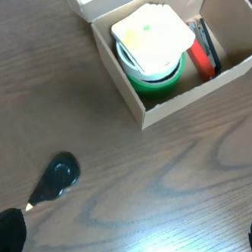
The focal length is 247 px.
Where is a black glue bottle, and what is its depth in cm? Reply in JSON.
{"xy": [59, 175], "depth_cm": 35.3}
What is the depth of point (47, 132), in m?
0.379
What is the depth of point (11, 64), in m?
0.402
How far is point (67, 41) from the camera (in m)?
0.409
